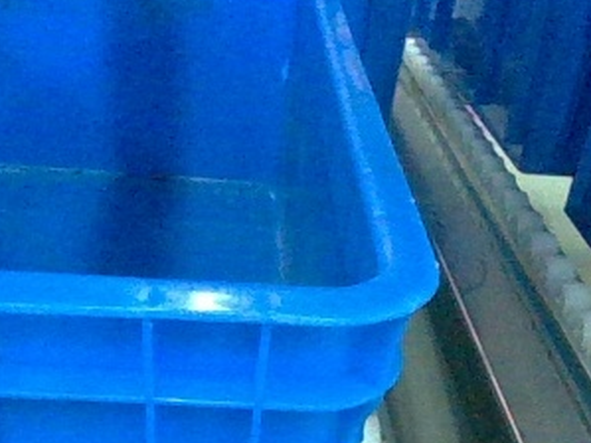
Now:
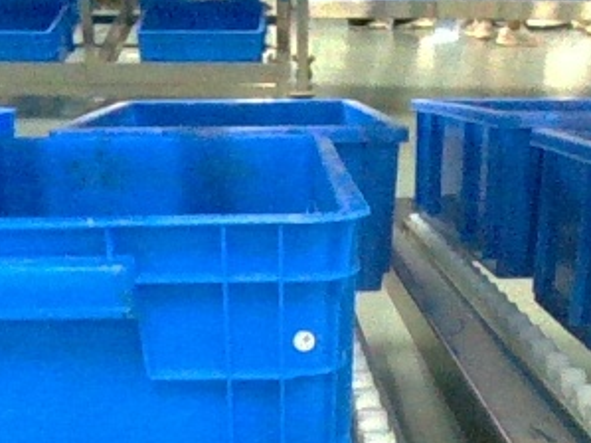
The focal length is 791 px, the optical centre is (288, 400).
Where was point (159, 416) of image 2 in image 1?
out of view
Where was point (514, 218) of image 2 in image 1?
[557, 92]
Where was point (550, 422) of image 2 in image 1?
out of view
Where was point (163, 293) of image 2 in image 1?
[31, 410]
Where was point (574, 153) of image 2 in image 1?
out of view
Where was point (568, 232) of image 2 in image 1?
out of view
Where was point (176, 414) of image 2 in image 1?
out of view
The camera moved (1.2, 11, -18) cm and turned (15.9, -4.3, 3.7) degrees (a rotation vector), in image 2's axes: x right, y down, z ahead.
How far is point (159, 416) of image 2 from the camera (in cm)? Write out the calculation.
Same point in image 1: out of view, so can't triangulate
Estimated depth ≈ 40.1 cm
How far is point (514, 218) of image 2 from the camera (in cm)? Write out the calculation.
Same point in image 1: (557, 92)
Lens distortion: small
With the camera's turn undone = (557, 92) rotated by (-15.9, 4.3, -3.7) degrees = (591, 303)
Parallax in y = 303 − 218 = 85 px
Pixels from centre = 303 − 400 = -97 px
Depth = (focal length × move down − pixels from centre × move ahead) / parallax = (791 × 11 − (-97) × (-18)) / 85 = (8701 − 1746) / 85 = 6955 / 85 = 81.8 cm
